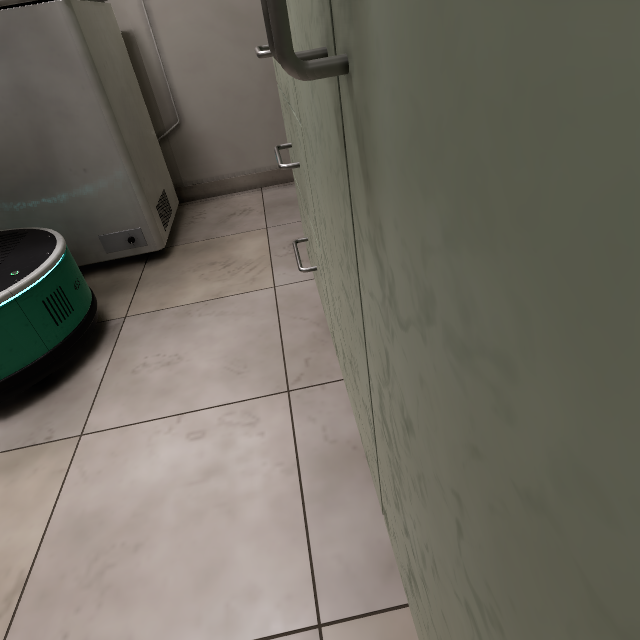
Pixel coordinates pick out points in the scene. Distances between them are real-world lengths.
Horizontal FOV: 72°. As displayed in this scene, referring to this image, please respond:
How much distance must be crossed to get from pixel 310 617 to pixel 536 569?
590 millimetres

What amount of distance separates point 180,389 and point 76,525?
0.339 m

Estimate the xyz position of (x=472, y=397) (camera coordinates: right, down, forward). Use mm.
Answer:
(55, 28, 157)

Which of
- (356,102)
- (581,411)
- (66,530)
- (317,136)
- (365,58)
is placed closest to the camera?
(581,411)

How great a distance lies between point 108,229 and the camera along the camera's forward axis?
59.69 inches

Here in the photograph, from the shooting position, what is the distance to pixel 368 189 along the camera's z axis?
0.260 m

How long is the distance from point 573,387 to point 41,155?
1646 mm

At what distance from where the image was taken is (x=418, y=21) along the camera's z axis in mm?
137

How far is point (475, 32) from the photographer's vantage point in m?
0.105

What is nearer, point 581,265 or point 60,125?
point 581,265

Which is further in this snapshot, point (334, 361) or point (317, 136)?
point (334, 361)

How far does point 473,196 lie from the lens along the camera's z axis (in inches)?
4.87

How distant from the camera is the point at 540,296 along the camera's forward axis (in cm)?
10.0

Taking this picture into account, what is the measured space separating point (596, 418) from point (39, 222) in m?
1.738

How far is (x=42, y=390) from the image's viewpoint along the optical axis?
1.098 m

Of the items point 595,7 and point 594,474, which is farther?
point 594,474

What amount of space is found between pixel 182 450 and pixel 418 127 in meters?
0.856

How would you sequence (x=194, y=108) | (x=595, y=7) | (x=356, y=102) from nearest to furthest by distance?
(x=595, y=7), (x=356, y=102), (x=194, y=108)

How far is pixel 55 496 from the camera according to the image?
83.3 centimetres

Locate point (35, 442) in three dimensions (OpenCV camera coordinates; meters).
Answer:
(-0.623, 0.268, 0.956)

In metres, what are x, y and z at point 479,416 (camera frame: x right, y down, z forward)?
(0.056, 0.034, 0.154)

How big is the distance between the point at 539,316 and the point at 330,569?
67.1cm

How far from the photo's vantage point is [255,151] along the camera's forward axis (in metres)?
2.032
